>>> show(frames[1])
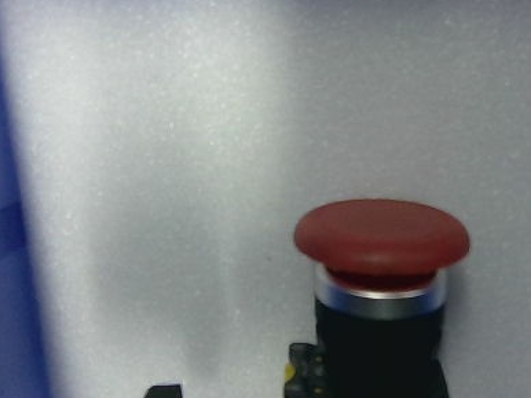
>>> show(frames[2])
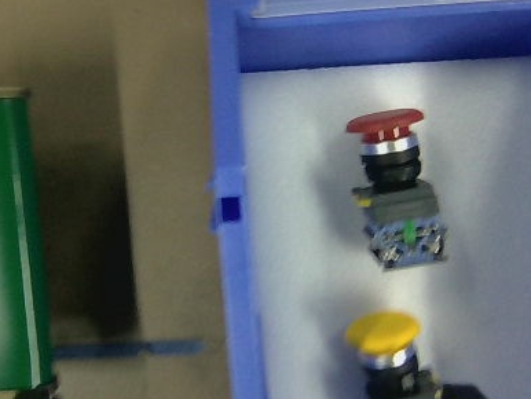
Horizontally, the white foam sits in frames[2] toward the right.
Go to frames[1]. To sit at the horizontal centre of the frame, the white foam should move left.
